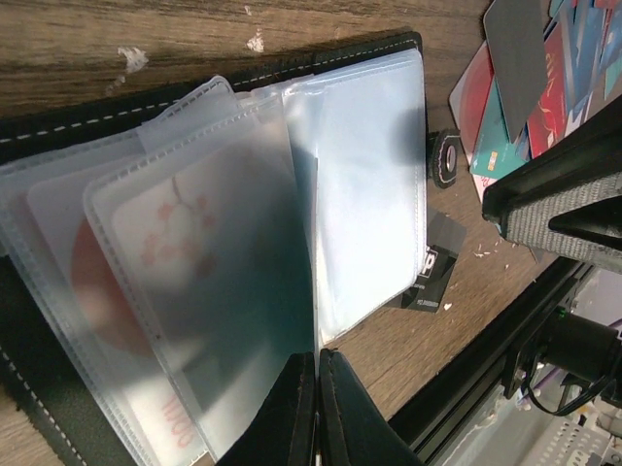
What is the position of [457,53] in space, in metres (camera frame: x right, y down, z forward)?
(0.064, -0.082, 0.170)

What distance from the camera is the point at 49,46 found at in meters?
0.072

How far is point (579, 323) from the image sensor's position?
40.5 centimetres

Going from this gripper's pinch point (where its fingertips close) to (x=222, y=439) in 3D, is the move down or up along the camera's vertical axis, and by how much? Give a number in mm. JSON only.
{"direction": "down", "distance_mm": 23}

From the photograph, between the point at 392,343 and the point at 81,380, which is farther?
the point at 392,343

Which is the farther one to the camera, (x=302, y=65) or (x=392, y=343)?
(x=392, y=343)

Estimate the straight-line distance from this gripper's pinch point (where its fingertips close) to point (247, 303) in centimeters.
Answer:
2.6

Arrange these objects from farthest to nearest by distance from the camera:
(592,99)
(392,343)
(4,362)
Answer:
(592,99)
(392,343)
(4,362)

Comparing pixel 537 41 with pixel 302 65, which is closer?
pixel 302 65

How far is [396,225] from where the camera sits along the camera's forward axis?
0.151 meters

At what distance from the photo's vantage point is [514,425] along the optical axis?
48.9cm

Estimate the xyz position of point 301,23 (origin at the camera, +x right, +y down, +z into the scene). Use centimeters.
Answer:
(-0.4, -6.2, 11.0)

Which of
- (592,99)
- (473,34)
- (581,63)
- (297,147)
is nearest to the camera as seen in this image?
(297,147)

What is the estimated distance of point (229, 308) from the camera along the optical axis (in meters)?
0.098

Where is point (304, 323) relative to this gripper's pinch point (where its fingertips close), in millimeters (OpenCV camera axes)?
(-4, -8, 22)

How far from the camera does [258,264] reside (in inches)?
3.96

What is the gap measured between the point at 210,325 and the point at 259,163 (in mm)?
42

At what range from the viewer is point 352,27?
0.405 feet

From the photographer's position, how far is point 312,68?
115mm

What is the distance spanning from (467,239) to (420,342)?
0.228 ft

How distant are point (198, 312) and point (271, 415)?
3.8cm

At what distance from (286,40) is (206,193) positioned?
54 mm

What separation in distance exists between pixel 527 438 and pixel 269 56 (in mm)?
693

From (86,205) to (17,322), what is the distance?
0.032 m

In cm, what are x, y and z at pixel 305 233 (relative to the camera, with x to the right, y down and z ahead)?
(-0.3, -0.1, 11.3)

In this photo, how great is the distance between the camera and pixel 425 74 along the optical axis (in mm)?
158

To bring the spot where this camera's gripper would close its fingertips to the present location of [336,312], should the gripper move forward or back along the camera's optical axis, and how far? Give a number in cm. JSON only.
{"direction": "forward", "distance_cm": 4.7}
